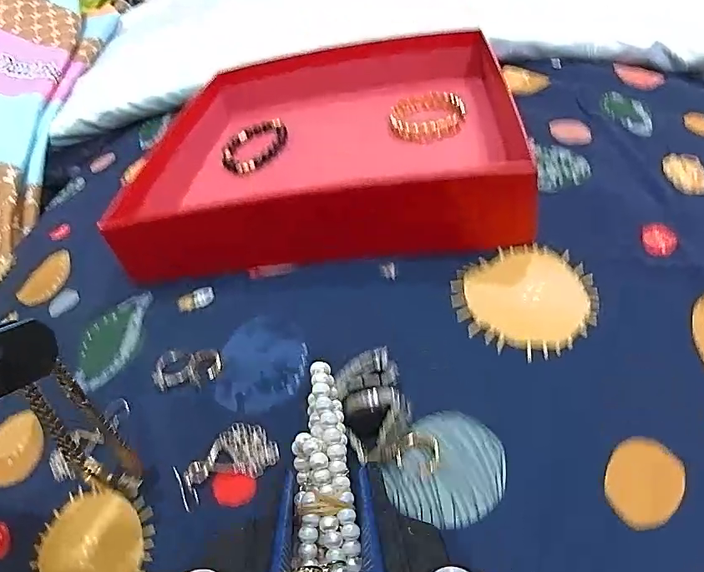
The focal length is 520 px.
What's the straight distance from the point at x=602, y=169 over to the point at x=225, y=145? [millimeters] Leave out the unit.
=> 290
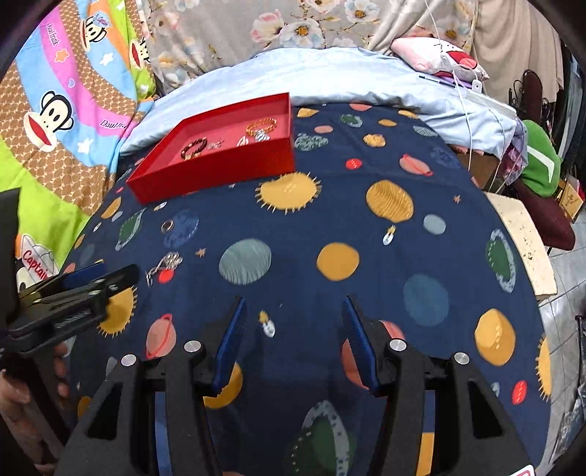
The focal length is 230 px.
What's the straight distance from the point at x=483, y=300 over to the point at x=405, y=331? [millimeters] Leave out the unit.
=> 80
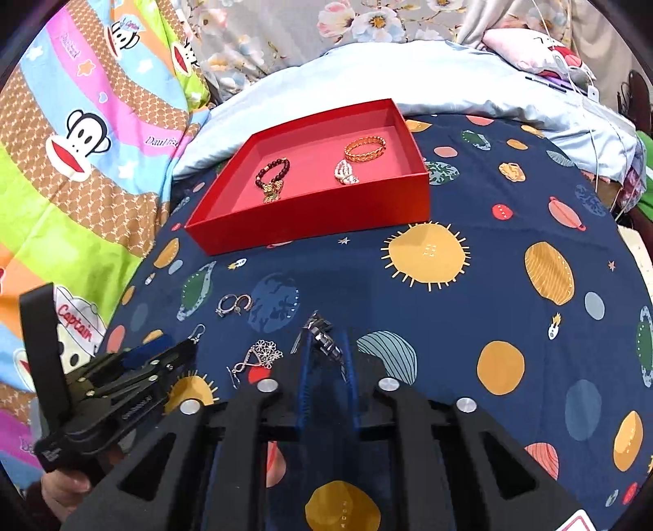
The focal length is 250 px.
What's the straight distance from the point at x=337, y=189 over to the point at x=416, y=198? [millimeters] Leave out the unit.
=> 63
